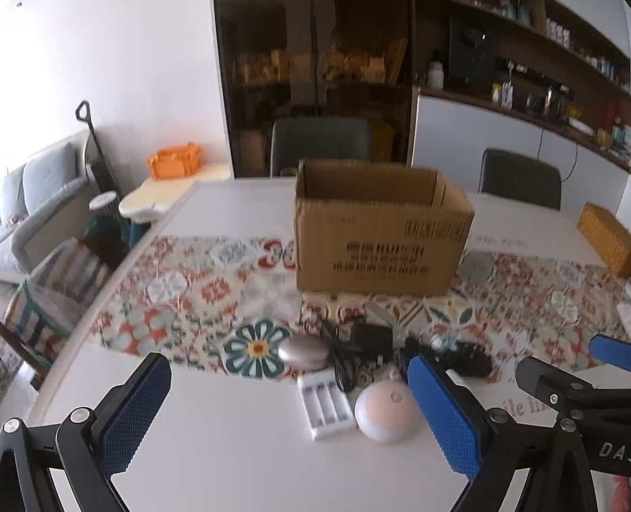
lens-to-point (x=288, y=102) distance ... 46.3 inches
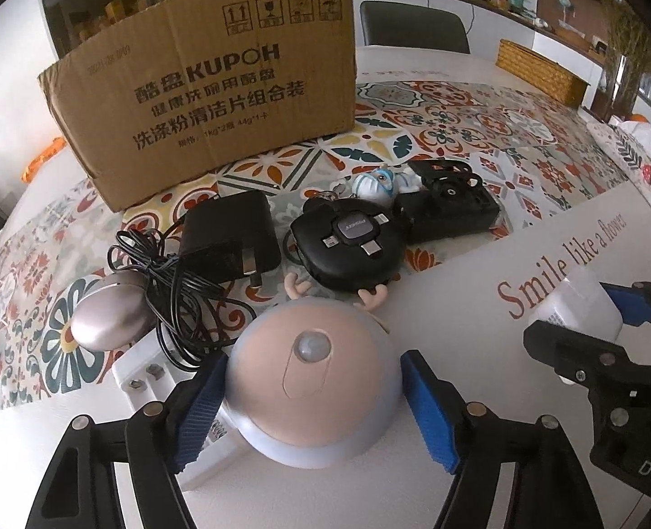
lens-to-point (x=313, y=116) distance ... 7.7 inches
